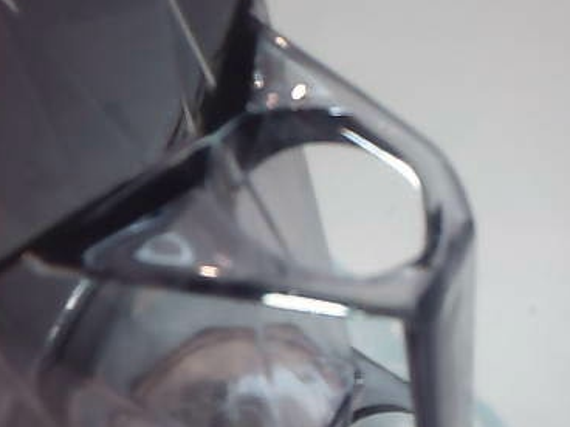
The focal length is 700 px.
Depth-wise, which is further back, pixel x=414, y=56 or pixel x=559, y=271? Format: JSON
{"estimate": "pixel x=414, y=56"}
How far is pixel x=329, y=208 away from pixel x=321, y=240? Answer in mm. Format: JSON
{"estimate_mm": 13}
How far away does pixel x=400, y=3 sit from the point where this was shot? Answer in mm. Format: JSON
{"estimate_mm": 281}
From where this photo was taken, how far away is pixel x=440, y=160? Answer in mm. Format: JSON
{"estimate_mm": 214}
